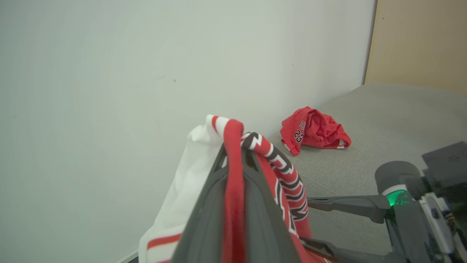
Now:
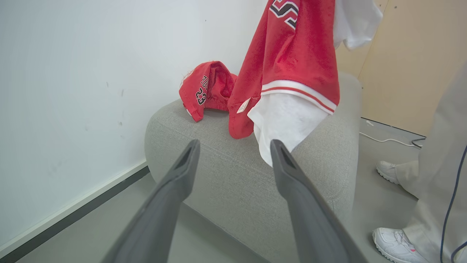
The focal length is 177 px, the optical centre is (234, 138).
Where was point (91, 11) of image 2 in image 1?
[219, 80]
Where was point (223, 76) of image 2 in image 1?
[317, 119]
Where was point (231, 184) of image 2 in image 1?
[328, 212]
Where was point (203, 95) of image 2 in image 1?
[300, 135]
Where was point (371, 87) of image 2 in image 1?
out of view
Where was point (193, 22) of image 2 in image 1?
[283, 69]
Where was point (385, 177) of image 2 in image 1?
out of view
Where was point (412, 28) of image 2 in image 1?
out of view
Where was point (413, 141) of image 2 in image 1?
out of view
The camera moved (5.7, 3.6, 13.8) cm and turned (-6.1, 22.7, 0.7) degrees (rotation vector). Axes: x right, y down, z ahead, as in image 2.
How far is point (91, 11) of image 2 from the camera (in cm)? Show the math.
In image 1: (219, 80)
Lens distortion: too large to triangulate
Depth ≈ 40.2 cm
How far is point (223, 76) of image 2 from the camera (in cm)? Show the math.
In image 1: (317, 119)
Lens distortion: small
Corrected for the turn = (317, 119) rotated by (6.1, -22.7, -0.7) degrees = (242, 102)
Parallax in y = 102 - 76 = 26 px
Pixels from centre = 102 - 138 = -36 px
Depth = (focal length · move down - pixels from centre · move ahead) / parallax = (177 · 3.6 - (-36) · 13.8) / 26 = (637.2 - (-496.8)) / 26 = 1134 / 26 = 43.6 cm
